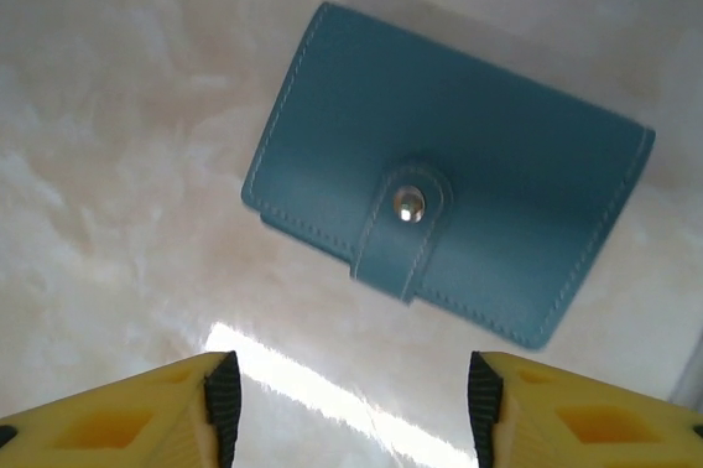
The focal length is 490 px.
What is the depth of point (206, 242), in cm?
18.7
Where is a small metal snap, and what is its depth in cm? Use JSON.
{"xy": [411, 211], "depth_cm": 13.9}
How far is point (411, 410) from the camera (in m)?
0.174
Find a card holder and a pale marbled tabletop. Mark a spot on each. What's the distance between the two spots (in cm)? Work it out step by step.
Card holder: pixel (451, 166), depth: about 13.9 cm
Pale marbled tabletop: pixel (92, 136), depth: about 19.5 cm
Gap in the image plane: about 13.4 cm
Depth gap = 19.5 - 13.9 = 5.6 cm
Distance = sqrt(gap in the image plane^2 + depth gap^2) = sqrt(13.4^2 + 5.6^2) = 14.5 cm
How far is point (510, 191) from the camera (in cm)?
13.5
